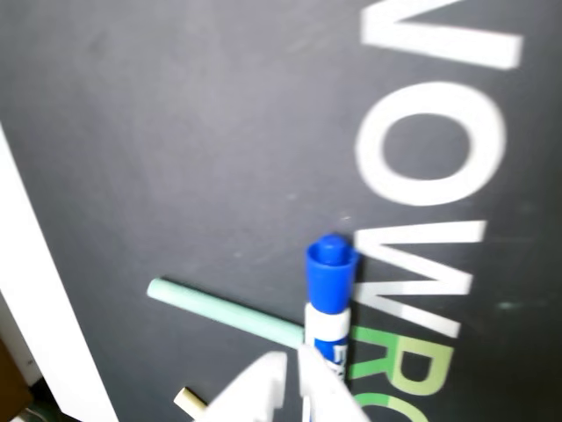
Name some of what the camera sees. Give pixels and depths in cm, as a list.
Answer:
- green stick [226,307]: 14.6 cm
- blue marker [332,280]: 10.6 cm

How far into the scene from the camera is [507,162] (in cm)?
9.0

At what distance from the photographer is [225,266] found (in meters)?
0.143

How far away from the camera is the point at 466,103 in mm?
87

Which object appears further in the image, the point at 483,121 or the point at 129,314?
the point at 129,314

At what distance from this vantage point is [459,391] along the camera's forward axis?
0.128 meters

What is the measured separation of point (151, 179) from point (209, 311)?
6.8 cm

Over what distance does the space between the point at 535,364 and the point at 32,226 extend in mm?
254

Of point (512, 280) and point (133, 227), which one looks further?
point (133, 227)

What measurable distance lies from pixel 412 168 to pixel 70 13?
13.9 cm

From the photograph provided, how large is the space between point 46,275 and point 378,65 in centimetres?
22.3

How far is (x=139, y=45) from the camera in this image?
0.367 feet

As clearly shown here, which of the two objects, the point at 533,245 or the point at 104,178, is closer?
the point at 533,245

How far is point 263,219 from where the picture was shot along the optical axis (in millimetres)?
125

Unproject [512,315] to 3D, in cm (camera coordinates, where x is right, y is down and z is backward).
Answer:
(8.3, 3.5, -10.8)

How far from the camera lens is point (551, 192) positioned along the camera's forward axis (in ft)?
0.292

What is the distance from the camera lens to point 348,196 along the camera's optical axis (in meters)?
0.110

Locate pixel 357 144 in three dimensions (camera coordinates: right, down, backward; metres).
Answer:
(0.026, -0.023, -0.101)
